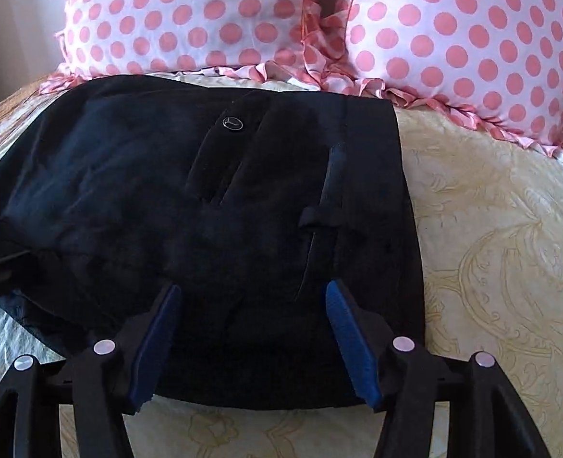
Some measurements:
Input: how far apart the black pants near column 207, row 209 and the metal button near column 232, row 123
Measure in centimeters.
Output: 7.1
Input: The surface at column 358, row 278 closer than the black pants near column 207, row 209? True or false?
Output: True.
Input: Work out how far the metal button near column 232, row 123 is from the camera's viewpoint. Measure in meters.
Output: 0.184
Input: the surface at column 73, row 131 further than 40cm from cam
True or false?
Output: False.
